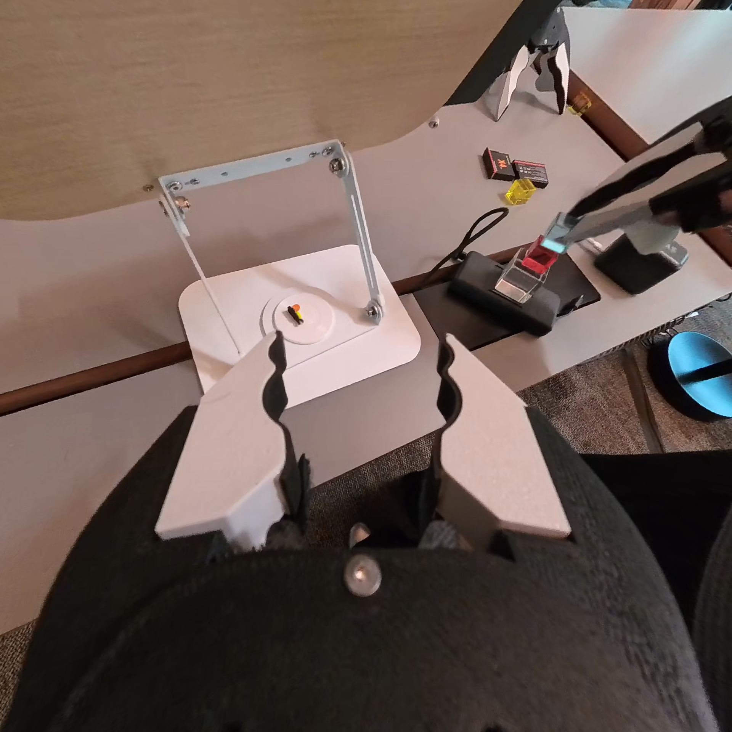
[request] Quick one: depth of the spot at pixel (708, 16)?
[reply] 899mm
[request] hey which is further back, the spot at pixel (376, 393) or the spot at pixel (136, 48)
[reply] The spot at pixel (376, 393)
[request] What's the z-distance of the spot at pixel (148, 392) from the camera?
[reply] 281mm
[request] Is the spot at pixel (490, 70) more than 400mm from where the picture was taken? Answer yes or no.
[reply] No
